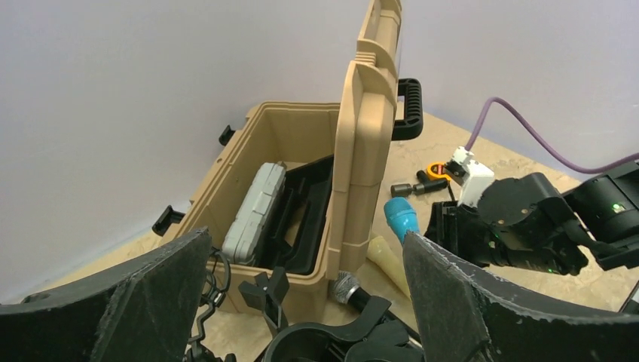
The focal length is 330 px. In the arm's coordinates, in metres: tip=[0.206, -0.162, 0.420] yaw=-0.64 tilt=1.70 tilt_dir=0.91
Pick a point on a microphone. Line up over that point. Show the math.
Microphone: at (400, 213)
Where the gripper would land: (324, 323)
Gap right in the picture ≈ 0.104 m
Gap up in the picture ≈ 0.258 m
Picture right, in the arm's axes = (cos(yaw), sin(yaw)) = (cos(-0.64), sin(-0.64)) = (0.802, -0.597)
Picture up, in the arm's axes = (-sin(yaw), cos(yaw)) = (0.597, 0.802)
Move = gap right · picture right + gap up · picture up = 0.104 · (0.802, -0.597) + 0.258 · (0.597, 0.802) = (0.237, 0.145) m
New position = tip + move = (0.206, -0.162) + (0.237, 0.145) = (0.443, -0.017) m
Length of the move = √(0.237² + 0.145²) = 0.278 m
Lined up already (within 0.02 m)? 0.278 ≥ 0.02, so no
